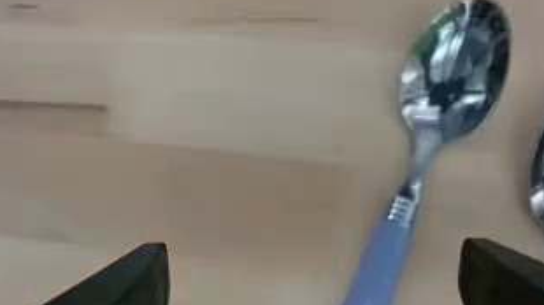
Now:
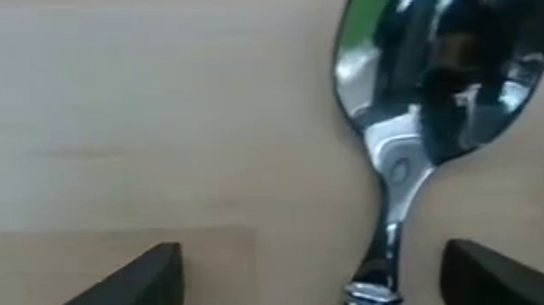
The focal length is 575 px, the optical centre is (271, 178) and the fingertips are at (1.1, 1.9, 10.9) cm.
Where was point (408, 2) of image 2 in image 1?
[435, 59]
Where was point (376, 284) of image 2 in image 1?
[406, 197]
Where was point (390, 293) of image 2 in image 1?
[413, 201]
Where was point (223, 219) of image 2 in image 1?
[334, 158]
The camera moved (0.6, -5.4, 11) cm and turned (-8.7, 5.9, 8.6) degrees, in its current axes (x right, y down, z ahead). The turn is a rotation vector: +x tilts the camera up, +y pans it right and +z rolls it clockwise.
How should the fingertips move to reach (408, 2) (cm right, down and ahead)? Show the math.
Match in image 1: (435, 59)
Lens distortion: small
With the camera's turn undone = (435, 59) rotated by (8.7, -5.9, -8.6) degrees = (352, -51)
Disparity in x = 352 - 408 = -56 px
Pixels from centre = 352 - 271 = 81 px
Depth = (focal length * move right - pixels from centre * move ahead) / disparity = (575 * 0.6 - 81 * 11) / (-56) = (345 - 891) / (-56) = -546 / (-56) = 9.8 cm
Right of the camera = (x - centre x) * depth / focal length = (408 - 271) * 9.8 / 575 = 2.3 cm
Down from the camera = (y - centre y) * depth / focal length = (2 - 178) * 9.8 / 575 = -3.0 cm
Offset = (right, down, depth) - fingertips = (2.3, -3.0, 9.8) - (1.1, 1.9, 10.9) = (1.2, -4.9, -1.1) cm
Is that point where the fingertips would close? no
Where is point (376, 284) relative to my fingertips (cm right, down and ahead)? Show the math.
Match in image 1: (406, 197)
Lens distortion: small
With the camera's turn undone = (406, 197) rotated by (8.7, -5.9, -8.6) degrees = (341, 94)
Disparity in y = 94 - 284 = -190 px
Pixels from centre = 94 - 178 = -84 px
Depth = (focal length * move down - pixels from centre * move ahead) / disparity = (575 * (-5.4) - (-84) * 11) / (-190) = (-3105 - (-924)) / (-190) = -2181 / (-190) = 11.5 cm
Right of the camera = (x - centre x) * depth / focal length = (376 - 271) * 11.5 / 575 = 2.1 cm
Down from the camera = (y - centre y) * depth / focal length = (284 - 178) * 11.5 / 575 = 2.1 cm
Offset = (right, down, depth) - fingertips = (2.1, 2.1, 11.5) - (1.1, 1.9, 10.9) = (1.0, 0.2, 0.6) cm
Is that point where the fingertips would close? yes
